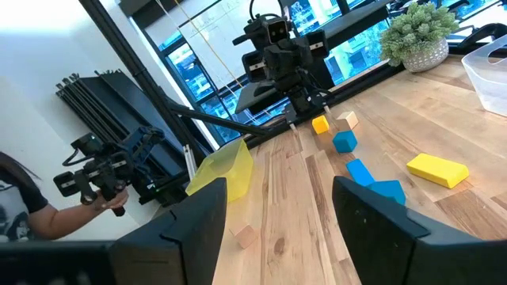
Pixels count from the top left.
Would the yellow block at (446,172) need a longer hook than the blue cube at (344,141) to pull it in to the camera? no
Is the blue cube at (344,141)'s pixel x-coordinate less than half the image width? no
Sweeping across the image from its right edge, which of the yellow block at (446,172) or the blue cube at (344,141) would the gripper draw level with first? the yellow block
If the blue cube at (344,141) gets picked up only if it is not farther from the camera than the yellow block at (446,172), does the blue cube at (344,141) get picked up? no
